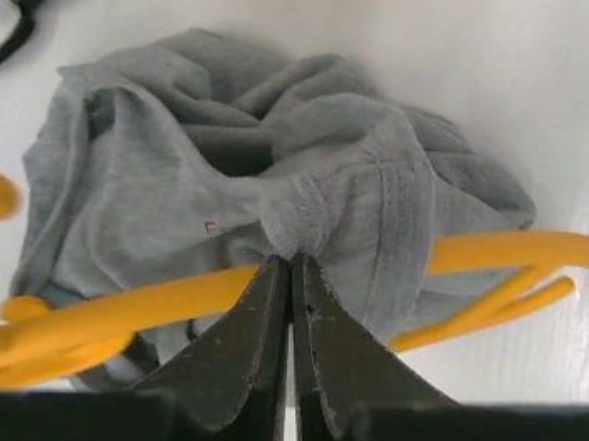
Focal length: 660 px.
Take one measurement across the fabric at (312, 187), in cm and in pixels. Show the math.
Actual size ≈ 23.9 cm
Opposite edges: (25, 158), (532, 210)
Size in pixels = √((532 − 25)² + (210 − 158)²) = 510 px
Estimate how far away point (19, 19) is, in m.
0.38
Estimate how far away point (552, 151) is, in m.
0.32
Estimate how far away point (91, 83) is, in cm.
30.3
